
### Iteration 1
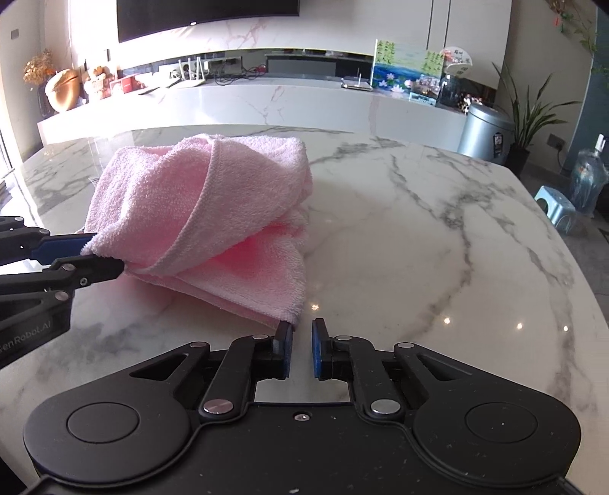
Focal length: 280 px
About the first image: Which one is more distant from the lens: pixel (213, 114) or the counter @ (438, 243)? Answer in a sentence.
Comparing the counter @ (438, 243) and pixel (213, 114), the more distant object is pixel (213, 114).

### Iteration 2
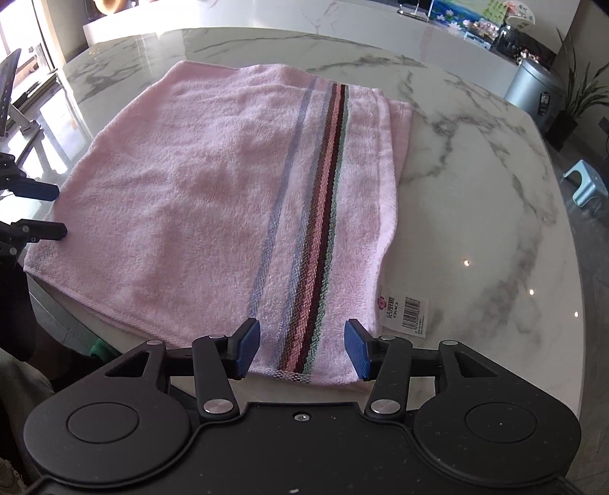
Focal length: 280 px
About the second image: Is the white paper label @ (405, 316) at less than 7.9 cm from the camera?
no
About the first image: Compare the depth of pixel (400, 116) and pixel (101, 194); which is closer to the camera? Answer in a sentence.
Of pixel (400, 116) and pixel (101, 194), the one in front from the camera's view is pixel (101, 194).
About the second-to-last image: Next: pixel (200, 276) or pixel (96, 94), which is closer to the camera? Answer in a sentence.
Comparing how far pixel (200, 276) and pixel (96, 94) are from the camera, the nearer is pixel (200, 276).
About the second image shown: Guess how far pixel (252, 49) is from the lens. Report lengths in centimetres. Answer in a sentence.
The depth of pixel (252, 49) is 38.1 cm.
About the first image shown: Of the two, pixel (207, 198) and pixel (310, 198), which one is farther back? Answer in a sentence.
Between pixel (310, 198) and pixel (207, 198), the one that lies farther from the camera is pixel (310, 198).
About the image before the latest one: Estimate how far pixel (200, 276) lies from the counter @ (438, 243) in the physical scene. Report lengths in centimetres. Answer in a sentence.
From the counter @ (438, 243) to pixel (200, 276) it is 21.8 cm.
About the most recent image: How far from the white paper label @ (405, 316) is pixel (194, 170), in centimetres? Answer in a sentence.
The distance from pixel (194, 170) to the white paper label @ (405, 316) is 19.7 cm.
